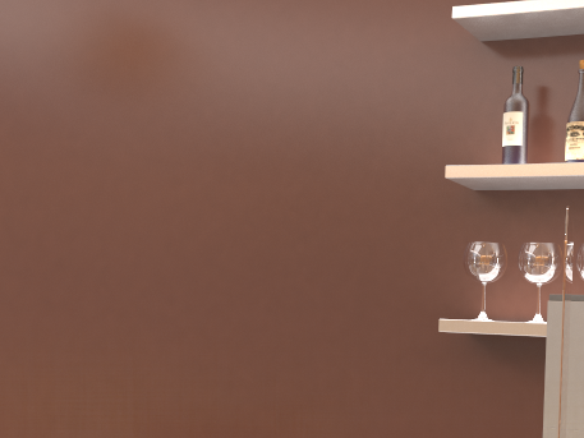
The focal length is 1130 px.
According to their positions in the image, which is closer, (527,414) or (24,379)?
(527,414)

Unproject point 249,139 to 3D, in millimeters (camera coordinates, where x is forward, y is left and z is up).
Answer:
(3626, 133, 251)

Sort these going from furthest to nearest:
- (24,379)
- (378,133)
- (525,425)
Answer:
(24,379) → (378,133) → (525,425)

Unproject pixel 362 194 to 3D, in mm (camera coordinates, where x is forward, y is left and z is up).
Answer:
(3470, -216, 74)

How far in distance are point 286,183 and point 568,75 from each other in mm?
921

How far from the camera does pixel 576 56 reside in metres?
3.22

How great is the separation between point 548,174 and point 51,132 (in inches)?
67.6

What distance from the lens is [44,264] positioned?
12.4 ft

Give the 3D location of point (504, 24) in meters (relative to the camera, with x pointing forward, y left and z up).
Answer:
(3.18, -0.60, 0.54)

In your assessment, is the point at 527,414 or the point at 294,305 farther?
the point at 294,305

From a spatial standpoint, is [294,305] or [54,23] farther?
[54,23]

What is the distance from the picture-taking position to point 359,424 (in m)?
3.39

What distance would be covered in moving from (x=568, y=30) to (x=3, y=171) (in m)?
1.90

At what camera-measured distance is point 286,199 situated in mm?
3560

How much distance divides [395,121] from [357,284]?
1.67 ft

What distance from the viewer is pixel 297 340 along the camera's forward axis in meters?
3.50

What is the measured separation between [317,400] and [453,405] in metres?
0.43

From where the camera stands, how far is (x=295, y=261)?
353 cm

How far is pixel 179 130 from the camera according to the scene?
12.2 ft

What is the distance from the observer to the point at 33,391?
12.3ft

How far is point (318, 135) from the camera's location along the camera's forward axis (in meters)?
3.55

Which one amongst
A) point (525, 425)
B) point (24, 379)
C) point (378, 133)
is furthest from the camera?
point (24, 379)

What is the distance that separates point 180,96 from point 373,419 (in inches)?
48.0
